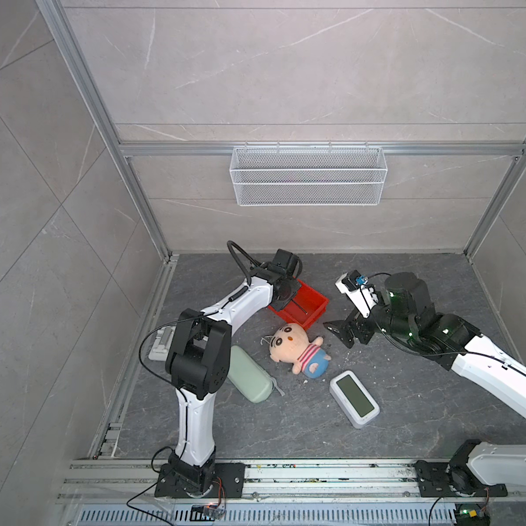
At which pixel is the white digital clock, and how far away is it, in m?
(360, 408), 0.817 m
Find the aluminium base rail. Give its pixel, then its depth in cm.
(96, 492), 74.0 cm
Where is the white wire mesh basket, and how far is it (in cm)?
(346, 179), 90.4 cm
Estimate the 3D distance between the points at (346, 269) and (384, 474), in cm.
66.2
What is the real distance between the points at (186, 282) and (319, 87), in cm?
76.0
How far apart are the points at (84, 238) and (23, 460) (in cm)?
50.2
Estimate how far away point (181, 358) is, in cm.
54.3
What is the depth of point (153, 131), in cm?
91.1
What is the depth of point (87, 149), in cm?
83.1
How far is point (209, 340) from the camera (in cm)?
52.7
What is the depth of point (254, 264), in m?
0.89
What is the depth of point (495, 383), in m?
0.47
